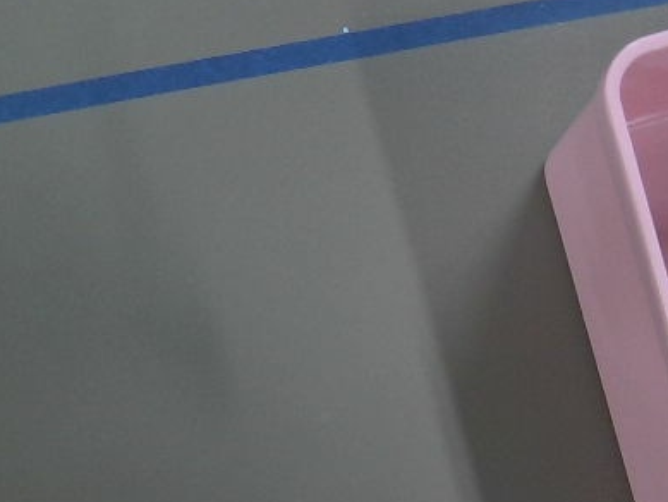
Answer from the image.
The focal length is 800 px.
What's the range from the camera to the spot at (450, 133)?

Its depth is about 0.31 m.

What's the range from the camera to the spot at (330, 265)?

Its depth is about 0.31 m.

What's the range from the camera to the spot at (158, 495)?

Its depth is about 0.30 m.

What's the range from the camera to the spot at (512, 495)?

Its depth is about 0.30 m.

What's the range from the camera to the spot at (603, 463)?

Its depth is about 0.30 m.

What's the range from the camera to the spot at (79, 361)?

Its depth is about 0.31 m.

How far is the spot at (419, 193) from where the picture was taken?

0.31 m from the camera.

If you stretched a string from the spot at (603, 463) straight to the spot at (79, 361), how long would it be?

About 0.21 m, straight-line.

